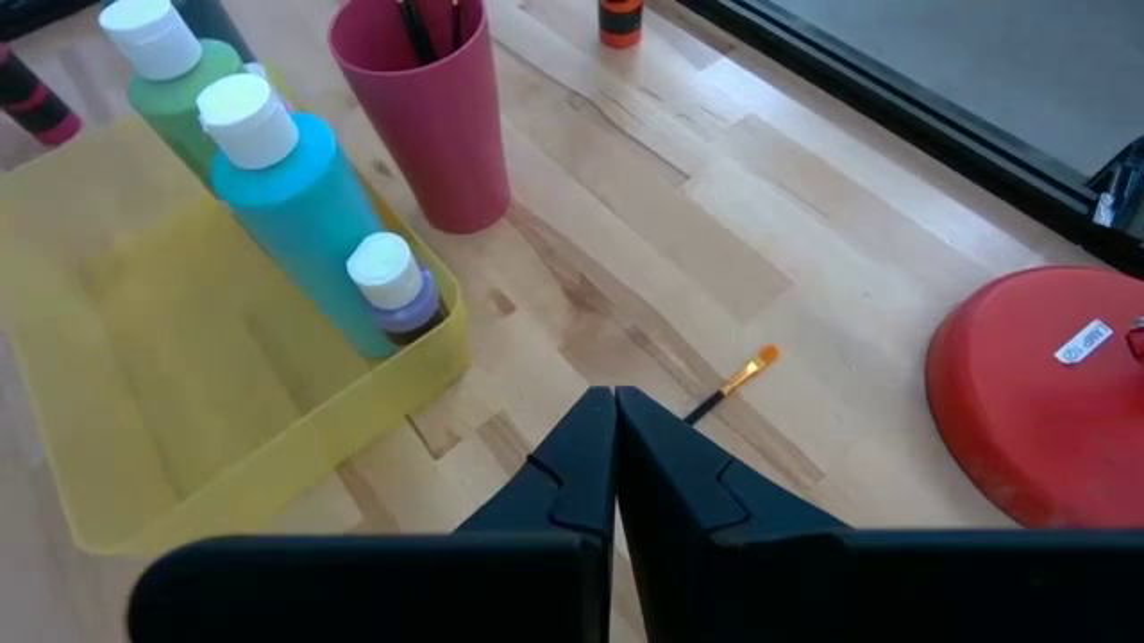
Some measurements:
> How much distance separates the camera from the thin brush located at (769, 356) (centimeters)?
31.4
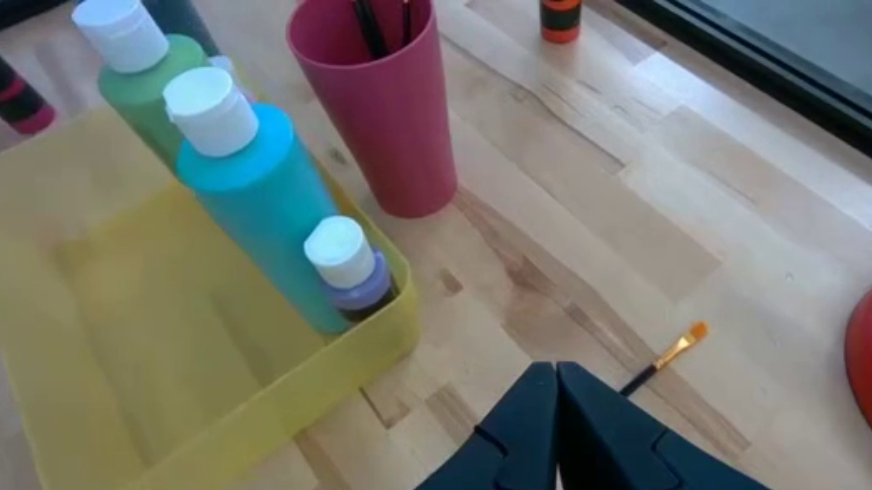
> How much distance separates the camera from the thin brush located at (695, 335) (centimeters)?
31.4
